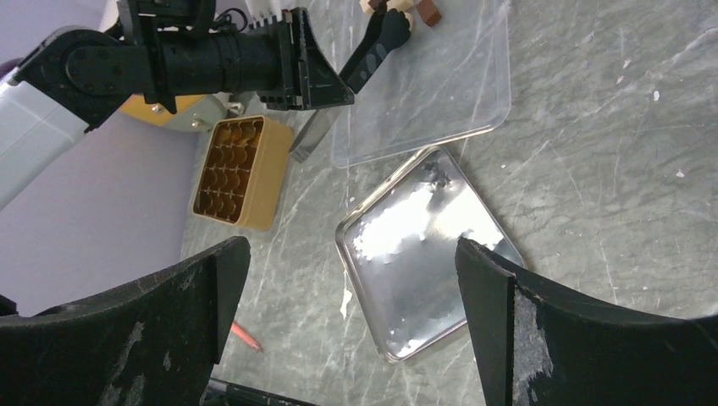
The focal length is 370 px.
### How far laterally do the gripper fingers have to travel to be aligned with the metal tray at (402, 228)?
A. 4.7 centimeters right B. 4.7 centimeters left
A. 4.7 centimeters right

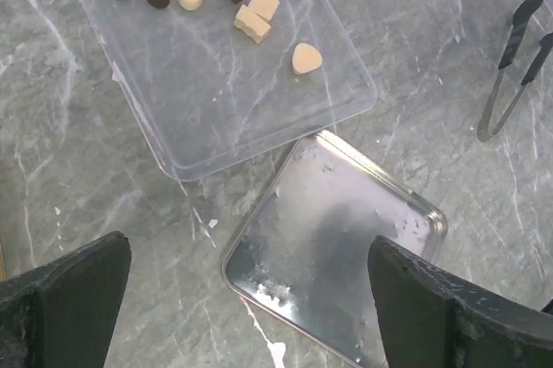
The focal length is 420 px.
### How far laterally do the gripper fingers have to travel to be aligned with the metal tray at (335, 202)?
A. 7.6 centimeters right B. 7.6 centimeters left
A. 7.6 centimeters right

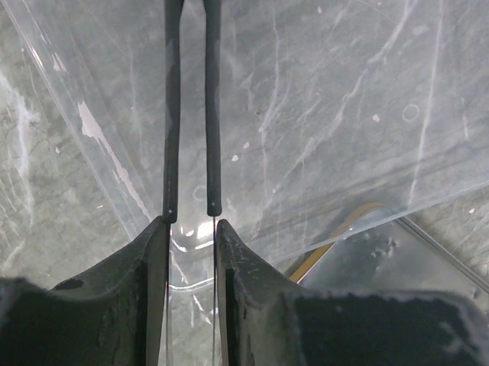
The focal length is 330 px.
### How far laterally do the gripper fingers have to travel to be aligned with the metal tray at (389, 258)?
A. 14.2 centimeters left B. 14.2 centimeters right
B. 14.2 centimeters right

